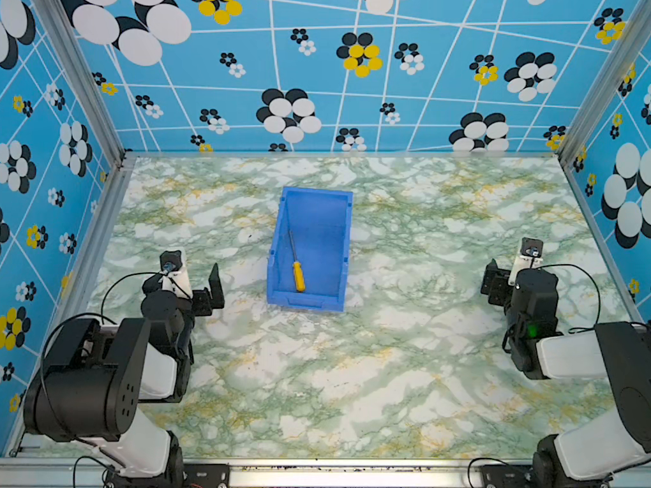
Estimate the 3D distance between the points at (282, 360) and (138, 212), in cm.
50.0
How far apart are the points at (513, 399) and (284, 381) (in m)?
0.41
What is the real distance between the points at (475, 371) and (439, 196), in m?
0.42
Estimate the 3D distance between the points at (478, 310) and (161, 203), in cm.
74.9
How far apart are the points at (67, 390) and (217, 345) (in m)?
0.46
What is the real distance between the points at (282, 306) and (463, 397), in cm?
37.7
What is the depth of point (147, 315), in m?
0.71
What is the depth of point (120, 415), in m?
0.47
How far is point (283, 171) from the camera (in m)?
1.20
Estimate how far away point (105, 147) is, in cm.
122.0
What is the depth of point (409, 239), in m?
1.06
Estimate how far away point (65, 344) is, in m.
0.51
